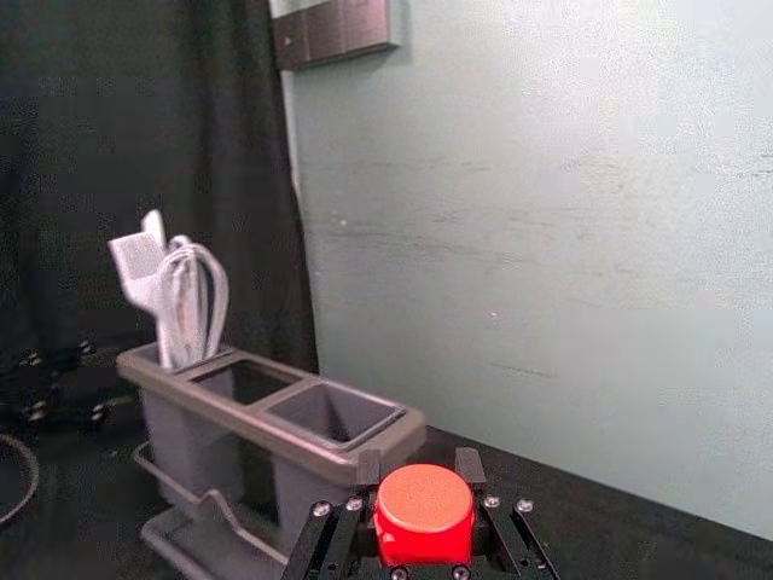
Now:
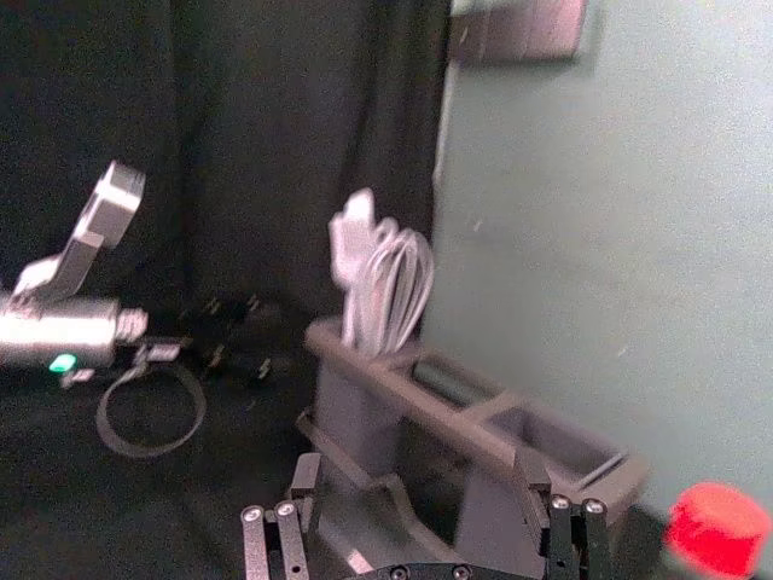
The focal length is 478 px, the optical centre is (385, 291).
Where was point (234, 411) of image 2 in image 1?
[91, 465]
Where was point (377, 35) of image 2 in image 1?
[199, 52]
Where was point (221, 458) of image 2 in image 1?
[70, 520]
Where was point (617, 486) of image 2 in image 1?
[391, 438]
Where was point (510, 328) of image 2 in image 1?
[394, 315]
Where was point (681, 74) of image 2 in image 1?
[482, 48]
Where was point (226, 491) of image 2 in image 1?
[73, 553]
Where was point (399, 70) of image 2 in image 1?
[230, 84]
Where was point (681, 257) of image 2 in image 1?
[521, 215]
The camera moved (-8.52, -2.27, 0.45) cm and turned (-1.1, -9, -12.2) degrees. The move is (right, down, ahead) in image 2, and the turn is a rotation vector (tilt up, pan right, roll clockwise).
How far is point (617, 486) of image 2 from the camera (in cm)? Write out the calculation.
Same point in image 1: (391, 438)
Lens distortion: small
With the camera's turn undone = (391, 438) rotated by (1.1, 9, 12.2) degrees = (435, 435)
Parallax in x = 435 - 617 = -182 px
Pixels from centre = 435 - 385 = 50 px
Depth = (focal length * move right - pixels from centre * move ahead) / parallax = (478 * (-8.52) - 50 * 0.45) / (-182) = (-4072.56 - 22.5) / (-182) = -4095.06 / (-182) = 22.5 cm
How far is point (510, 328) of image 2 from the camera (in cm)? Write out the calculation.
Same point in image 1: (394, 315)
Lens distortion: small
With the camera's turn undone = (394, 315) rotated by (1.1, 9, 12.2) degrees = (465, 316)
Parallax in x = 465 - 510 = -45 px
Pixels from centre = 465 - 385 = 80 px
Depth = (focal length * move right - pixels from centre * move ahead) / parallax = (478 * (-8.52) - 80 * 0.45) / (-45) = (-4072.56 - 36) / (-45) = -4108.56 / (-45) = 91.3 cm
